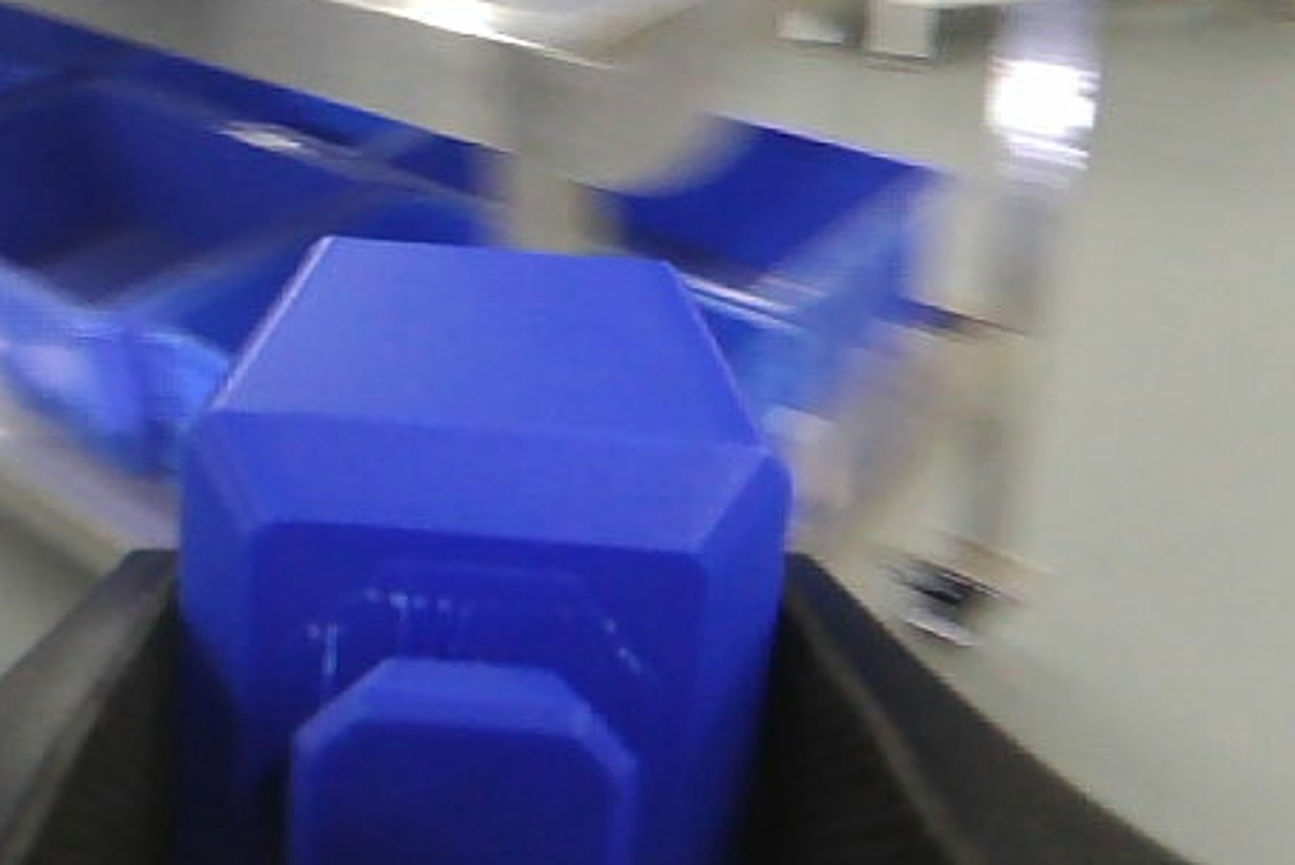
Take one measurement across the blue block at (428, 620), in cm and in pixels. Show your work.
Real span ≈ 4.4 cm
Opposite edges: (181, 601), (767, 647)
Span in the image = √((767 - 181)² + (647 - 601)²) = 588 px
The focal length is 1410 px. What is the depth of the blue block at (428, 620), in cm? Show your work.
Depth = focal length × real span / span in the image = 1410 × 4.4 / 588 = 10.6 cm
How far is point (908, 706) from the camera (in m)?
0.093
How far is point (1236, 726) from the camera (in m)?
1.365
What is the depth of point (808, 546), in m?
1.010
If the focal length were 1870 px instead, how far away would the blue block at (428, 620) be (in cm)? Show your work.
Depth = focal length × real span / span in the image = 1870 × 4.4 / 588 = 14.0 cm
